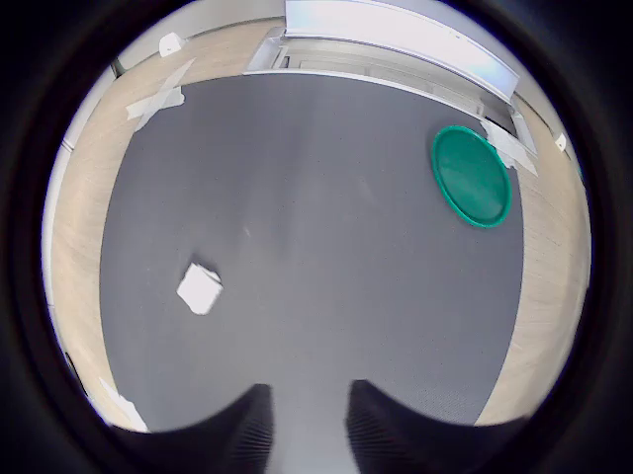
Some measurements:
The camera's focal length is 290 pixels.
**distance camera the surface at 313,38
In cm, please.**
22.2

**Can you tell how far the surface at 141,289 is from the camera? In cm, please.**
17.1

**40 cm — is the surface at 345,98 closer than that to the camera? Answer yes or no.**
yes

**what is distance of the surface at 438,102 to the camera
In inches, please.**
7.6

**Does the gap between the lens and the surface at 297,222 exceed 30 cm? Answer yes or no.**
no

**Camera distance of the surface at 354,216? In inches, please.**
7.0

